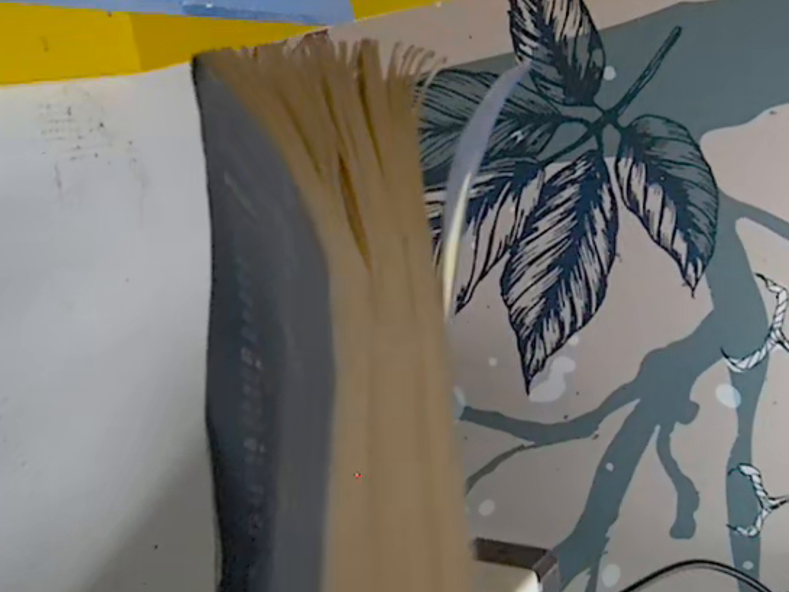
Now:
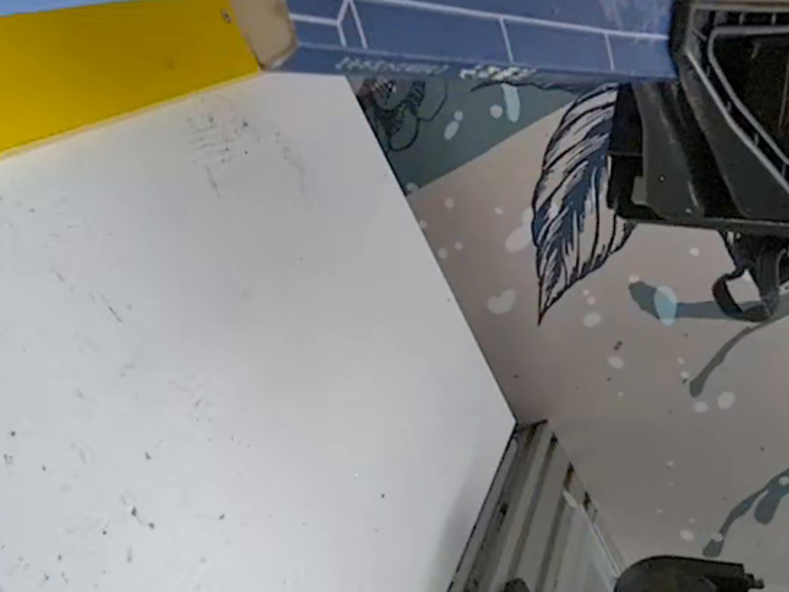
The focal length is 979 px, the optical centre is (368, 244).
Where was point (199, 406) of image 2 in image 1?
out of view
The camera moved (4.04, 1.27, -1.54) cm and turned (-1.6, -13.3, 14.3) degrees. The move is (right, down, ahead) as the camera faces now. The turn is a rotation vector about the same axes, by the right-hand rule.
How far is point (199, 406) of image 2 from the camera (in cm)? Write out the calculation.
In image 1: out of view, so can't triangulate
Estimated depth ~ 44.3 cm
